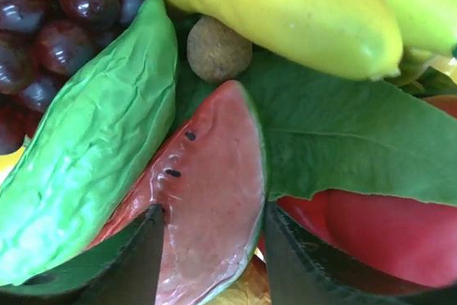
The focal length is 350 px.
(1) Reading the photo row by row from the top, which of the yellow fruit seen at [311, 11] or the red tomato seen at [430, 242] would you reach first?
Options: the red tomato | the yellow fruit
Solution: the yellow fruit
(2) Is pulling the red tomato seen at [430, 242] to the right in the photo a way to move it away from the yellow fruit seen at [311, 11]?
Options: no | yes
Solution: yes
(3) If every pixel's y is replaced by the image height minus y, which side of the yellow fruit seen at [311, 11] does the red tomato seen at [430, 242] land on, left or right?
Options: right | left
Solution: right
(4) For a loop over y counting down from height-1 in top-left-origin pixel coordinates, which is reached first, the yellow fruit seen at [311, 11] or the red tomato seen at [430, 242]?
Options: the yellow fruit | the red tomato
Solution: the red tomato
